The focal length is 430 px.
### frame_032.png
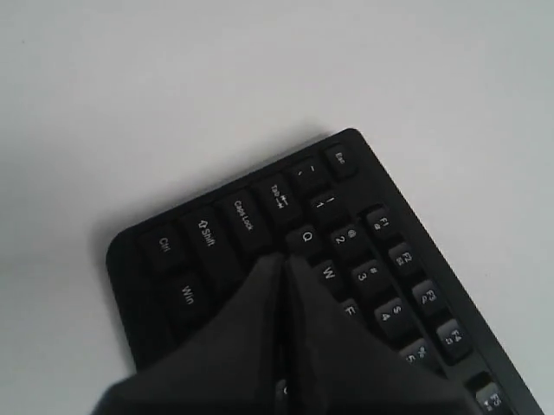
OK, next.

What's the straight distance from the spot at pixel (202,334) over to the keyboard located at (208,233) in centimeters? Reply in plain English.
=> Measured point to point, the spot at pixel (202,334) and the keyboard located at (208,233) are 12.2 cm apart.
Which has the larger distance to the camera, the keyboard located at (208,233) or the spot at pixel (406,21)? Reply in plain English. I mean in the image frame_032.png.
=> Of the keyboard located at (208,233) and the spot at pixel (406,21), the one with the larger depth is the spot at pixel (406,21).
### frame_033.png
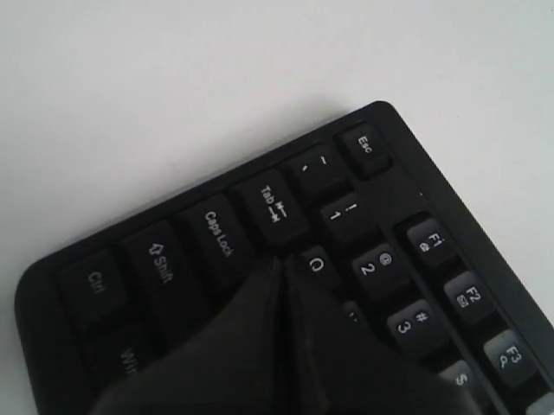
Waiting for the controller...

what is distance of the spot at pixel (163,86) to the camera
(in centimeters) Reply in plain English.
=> The spot at pixel (163,86) sits 17.1 cm from the camera.
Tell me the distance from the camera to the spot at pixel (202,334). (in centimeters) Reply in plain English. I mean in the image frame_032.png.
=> The distance between the lens and the spot at pixel (202,334) is 7.5 cm.
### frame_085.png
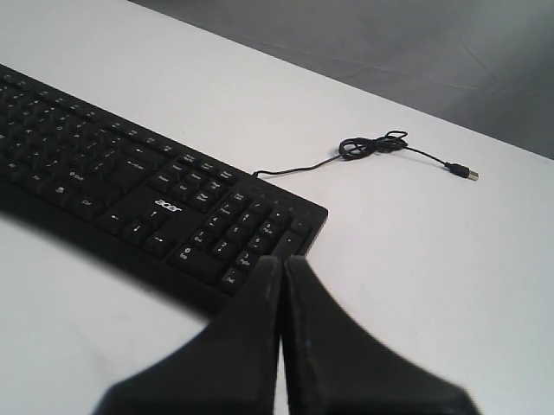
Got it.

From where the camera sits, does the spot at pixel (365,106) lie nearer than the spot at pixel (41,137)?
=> no
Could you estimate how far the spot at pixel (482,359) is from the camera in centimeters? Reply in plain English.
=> The depth of the spot at pixel (482,359) is 32.2 cm.
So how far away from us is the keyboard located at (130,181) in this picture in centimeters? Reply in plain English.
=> The range from the camera to the keyboard located at (130,181) is 34.8 cm.
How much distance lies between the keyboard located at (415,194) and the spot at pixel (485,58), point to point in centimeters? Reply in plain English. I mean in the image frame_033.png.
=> The spot at pixel (485,58) lies at a distance from the keyboard located at (415,194) of about 8.7 cm.
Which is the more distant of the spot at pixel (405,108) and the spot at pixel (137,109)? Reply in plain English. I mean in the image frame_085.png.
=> Comparing how far the spot at pixel (405,108) and the spot at pixel (137,109) are from the camera, the farther is the spot at pixel (405,108).
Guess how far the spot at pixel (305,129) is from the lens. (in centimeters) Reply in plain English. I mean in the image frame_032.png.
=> The spot at pixel (305,129) sits 24.4 cm from the camera.
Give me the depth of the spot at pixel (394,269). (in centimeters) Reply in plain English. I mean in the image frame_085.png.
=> The spot at pixel (394,269) is at a depth of 37.3 cm.
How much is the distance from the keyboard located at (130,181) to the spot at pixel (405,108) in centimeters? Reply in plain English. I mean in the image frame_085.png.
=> In the real scene, the keyboard located at (130,181) and the spot at pixel (405,108) are separated by 45.6 cm, point to point.
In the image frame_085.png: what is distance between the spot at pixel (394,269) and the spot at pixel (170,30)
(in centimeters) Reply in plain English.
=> The distance of the spot at pixel (394,269) from the spot at pixel (170,30) is about 53.0 cm.
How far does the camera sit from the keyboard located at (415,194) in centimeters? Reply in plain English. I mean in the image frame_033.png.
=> Seen from the camera, the keyboard located at (415,194) lies at a depth of 14.1 cm.
